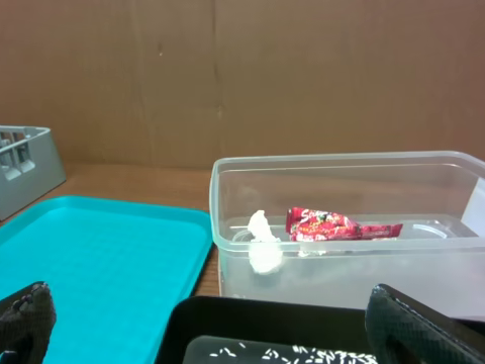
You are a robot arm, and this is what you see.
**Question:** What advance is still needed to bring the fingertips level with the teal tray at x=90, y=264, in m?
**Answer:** Approximately 0.250m.

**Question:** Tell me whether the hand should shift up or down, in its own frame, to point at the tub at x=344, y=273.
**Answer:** Down.

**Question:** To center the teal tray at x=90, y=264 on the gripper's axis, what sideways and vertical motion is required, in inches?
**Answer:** 5.8in left, 7.5in down.

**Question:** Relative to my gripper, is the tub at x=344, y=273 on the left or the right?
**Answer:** Right.

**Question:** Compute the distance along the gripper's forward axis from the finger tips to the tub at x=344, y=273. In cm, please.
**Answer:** Approximately 14.0cm.

